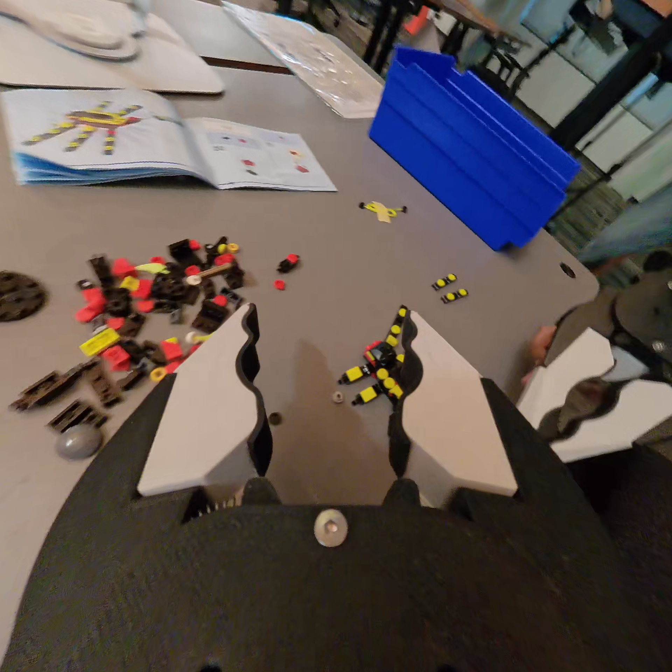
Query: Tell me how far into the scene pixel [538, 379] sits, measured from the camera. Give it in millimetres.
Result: 196 mm
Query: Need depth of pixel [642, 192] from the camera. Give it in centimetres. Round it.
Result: 390 cm
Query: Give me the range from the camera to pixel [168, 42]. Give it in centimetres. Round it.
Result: 34 cm
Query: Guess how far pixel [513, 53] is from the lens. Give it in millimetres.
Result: 3321 mm
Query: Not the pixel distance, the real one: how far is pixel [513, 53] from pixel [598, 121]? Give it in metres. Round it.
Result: 3.37 m
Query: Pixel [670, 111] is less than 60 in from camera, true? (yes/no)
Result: no
